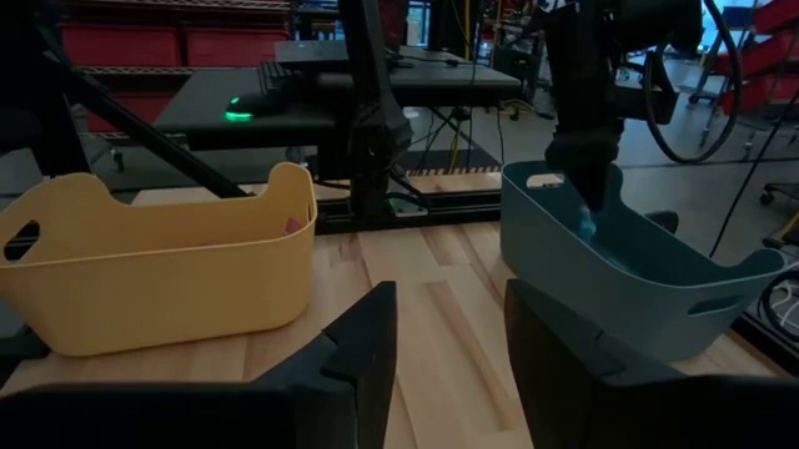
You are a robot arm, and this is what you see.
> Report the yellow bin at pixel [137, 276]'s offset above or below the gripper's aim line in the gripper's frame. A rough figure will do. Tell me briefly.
Go 0.10 meters down.
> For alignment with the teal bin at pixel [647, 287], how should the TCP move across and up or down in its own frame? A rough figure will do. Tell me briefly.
Move 0.19 meters to the right and 0.11 meters down.
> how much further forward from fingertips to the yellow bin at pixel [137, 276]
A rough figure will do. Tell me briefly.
About 0.20 meters.
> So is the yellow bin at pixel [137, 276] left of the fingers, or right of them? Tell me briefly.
Left, judging by the image.
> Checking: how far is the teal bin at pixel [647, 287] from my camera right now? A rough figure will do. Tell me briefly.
Around 0.33 meters.
